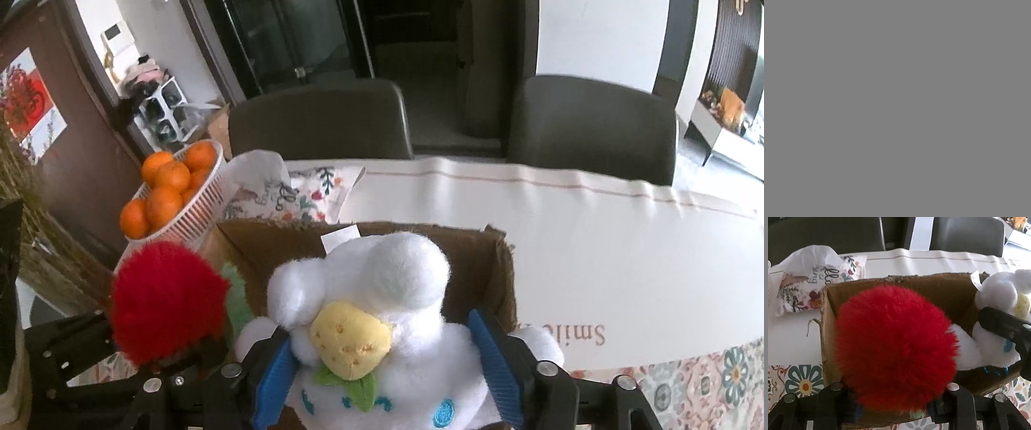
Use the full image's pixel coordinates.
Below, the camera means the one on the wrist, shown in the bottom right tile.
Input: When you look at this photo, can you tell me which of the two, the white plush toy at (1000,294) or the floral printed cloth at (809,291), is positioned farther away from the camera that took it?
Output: The floral printed cloth
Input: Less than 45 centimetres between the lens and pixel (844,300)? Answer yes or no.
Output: Yes
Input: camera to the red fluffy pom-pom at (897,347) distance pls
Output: About 7 centimetres
